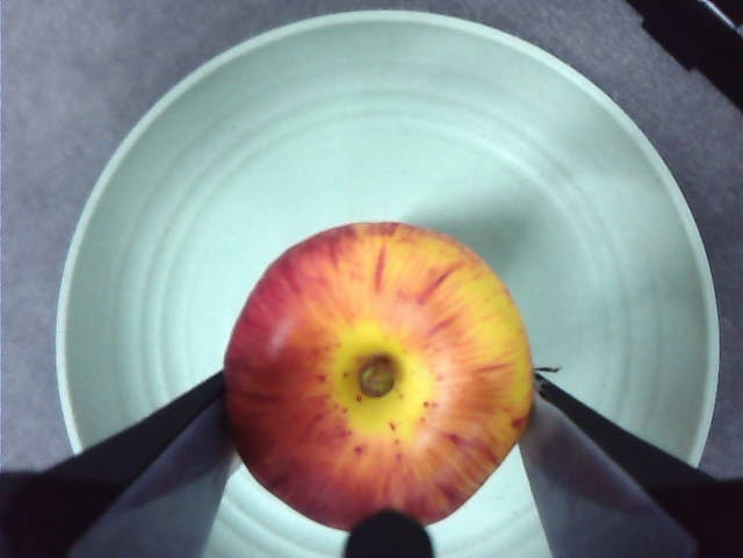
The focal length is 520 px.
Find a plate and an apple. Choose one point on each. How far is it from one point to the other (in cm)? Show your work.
Plate: at (439, 122), depth: about 17.3 cm
Apple: at (380, 377), depth: about 10.6 cm
Gap across the image: about 7.4 cm
Depth gap = 17.3 - 10.6 = 6.7 cm
Distance = sqrt(gap across the image^2 + depth gap^2) = sqrt(7.4^2 + 6.7^2) = 10.0 cm
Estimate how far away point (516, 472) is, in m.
0.167
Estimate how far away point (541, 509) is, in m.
0.115
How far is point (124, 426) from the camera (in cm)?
9.5
